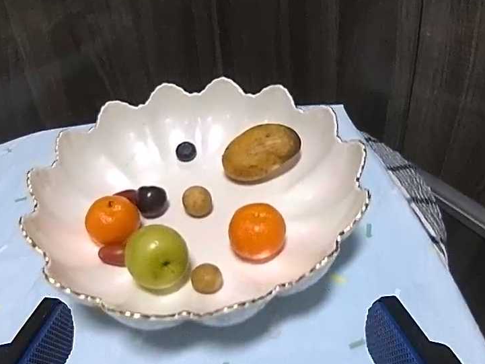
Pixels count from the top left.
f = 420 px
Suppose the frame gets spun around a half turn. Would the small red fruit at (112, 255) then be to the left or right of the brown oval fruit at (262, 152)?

right

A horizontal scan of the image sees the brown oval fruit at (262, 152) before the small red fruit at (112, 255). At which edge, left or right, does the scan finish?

left

